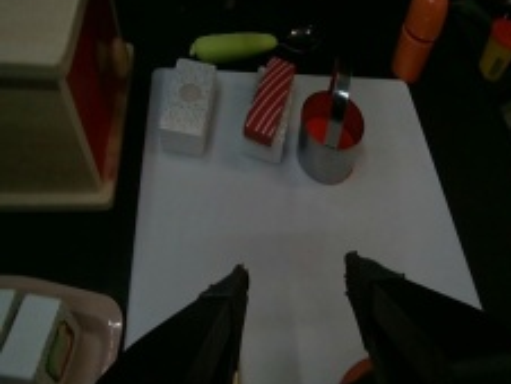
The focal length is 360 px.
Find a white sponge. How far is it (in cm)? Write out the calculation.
Location: (186, 109)
Opposite edges: (160, 103), (212, 111)
Size in the image = sqrt((212 - 160)**2 + (111 - 103)**2) = 53 px
True size ~ 4.4 cm
Depth = focal length * true size / size in the image = 360 * 4.4 / 53 = 29.9 cm
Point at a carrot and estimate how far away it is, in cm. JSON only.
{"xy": [423, 23], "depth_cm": 37.1}
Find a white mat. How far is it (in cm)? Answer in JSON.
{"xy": [295, 245], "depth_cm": 29.6}
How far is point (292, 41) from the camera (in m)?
0.412
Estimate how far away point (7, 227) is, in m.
0.265
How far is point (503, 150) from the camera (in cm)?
38.9
